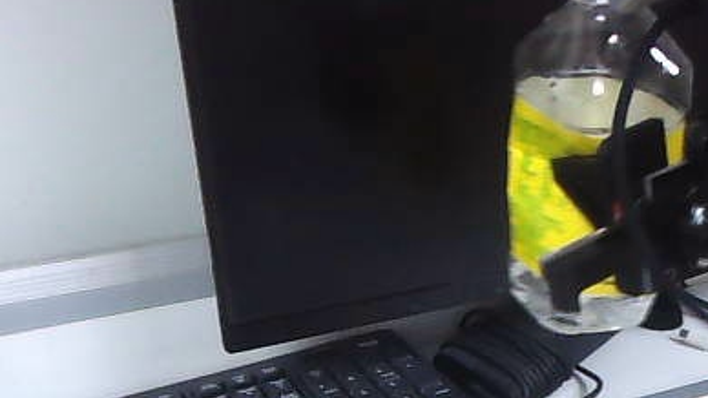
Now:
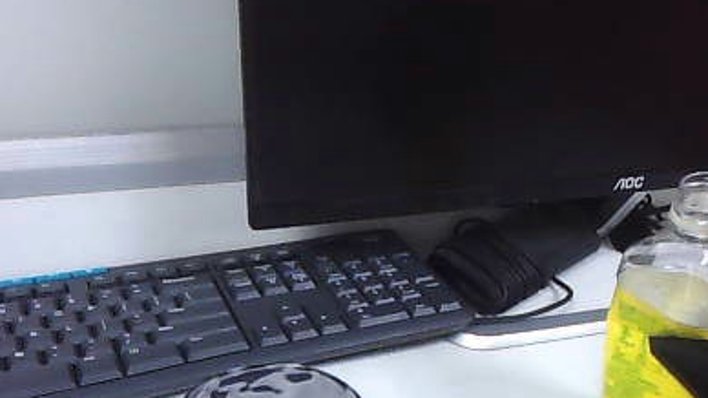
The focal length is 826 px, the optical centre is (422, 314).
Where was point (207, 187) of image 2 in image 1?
[177, 307]
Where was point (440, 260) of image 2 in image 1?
[447, 360]
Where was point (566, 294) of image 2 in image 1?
[595, 386]
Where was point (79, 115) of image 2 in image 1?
[26, 244]
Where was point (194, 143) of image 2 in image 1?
[159, 260]
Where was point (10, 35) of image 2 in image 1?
out of view
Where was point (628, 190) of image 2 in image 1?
hidden
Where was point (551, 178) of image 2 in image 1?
hidden
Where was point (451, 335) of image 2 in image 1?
out of view
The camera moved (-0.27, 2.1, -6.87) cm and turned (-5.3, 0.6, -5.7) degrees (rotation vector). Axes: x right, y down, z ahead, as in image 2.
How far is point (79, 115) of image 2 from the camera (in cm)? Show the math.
Same point in image 1: (26, 244)
Lens distortion: small
Without the rotation = (26, 244) rotated by (5.3, -0.6, 5.7) degrees = (22, 125)
Disparity in x = 22 - 79 = -57 px
Pixels from centre = 22 - 422 = -400 px
Depth = (focal length * move right - pixels from centre * move ahead) / disparity = (826 * (-0.27) - (-400) * (-6.87)) / (-57) = (-223.02 - 2748) / (-57) = -2971.02 / (-57) = 52.1 cm
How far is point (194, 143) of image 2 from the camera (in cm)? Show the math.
Same point in image 1: (159, 260)
Lens distortion: small
Without the rotation = (159, 260) rotated by (5.3, -0.6, 5.7) degrees = (157, 156)
Disparity in x = 157 - 194 = -37 px
Pixels from centre = 157 - 422 = -265 px
Depth = (focal length * move right - pixels from centre * move ahead) / disparity = (826 * (-0.27) - (-265) * (-6.87)) / (-37) = (-223.02 - 1820.55) / (-37) = -2043.57 / (-37) = 55.2 cm
